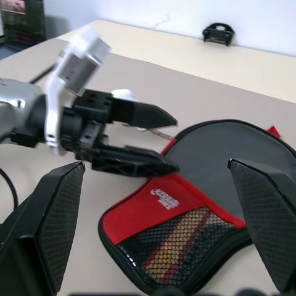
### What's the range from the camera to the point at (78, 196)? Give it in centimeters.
Depth: 9.6 centimeters.

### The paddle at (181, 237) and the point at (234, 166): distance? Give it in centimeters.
16.6 centimeters

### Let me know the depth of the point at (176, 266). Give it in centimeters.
Close to 23.0 centimeters.

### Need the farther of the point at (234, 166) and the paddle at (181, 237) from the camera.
I'd go with the paddle at (181, 237).

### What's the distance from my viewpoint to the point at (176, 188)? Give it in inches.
The depth is 11.5 inches.

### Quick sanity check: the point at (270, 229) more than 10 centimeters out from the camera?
No.

